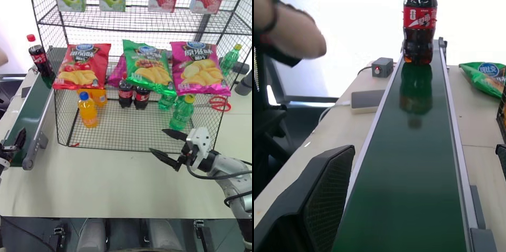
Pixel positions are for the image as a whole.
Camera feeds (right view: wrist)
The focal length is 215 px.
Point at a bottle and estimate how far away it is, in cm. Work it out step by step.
Pixel: (419, 29)
Endpoints: (404, 32), (434, 32)
Span in pixels = 434 - 404 = 30 px
Physical span ≈ 5.5 cm
Depth = focal length × physical span / span in pixels = 215 × 5.5 / 30 = 39.4 cm
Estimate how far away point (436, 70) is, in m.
0.385
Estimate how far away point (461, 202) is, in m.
0.155
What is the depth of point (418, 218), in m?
0.146
